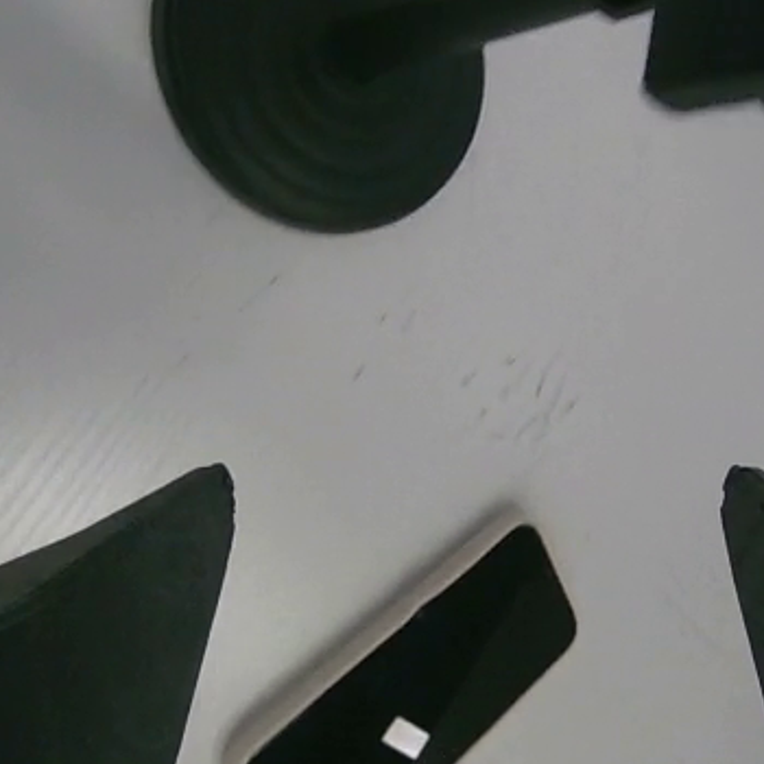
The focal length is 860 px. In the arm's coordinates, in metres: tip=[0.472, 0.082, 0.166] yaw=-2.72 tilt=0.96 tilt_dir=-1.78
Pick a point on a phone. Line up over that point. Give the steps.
Phone: pixel (372, 727)
Where the gripper would land: (166, 381)
Gap right in the image ≈ 0.065 m
Gap up in the image ≈ -0.136 m
Image right, in the arm's axes = (cos(yaw), sin(yaw)) = (cos(-2.72), sin(-2.72)) = (-0.912, -0.409)
Image up, in the arm's axes = (-sin(yaw), cos(yaw)) = (0.409, -0.912)
Move = gap right * image right + gap up * image up = 0.065 * (-0.912, -0.409) + (-0.136) * (0.409, -0.912) = (-0.115, 0.097) m
Goal = tip + move = (0.472, 0.082) + (-0.115, 0.097) = (0.357, 0.179) m
Length of the move = sqrt((-0.115)^2 + 0.097^2) = 0.150 m
Already lined up (within 0.02 m)? 0.150 >= 0.02, so no
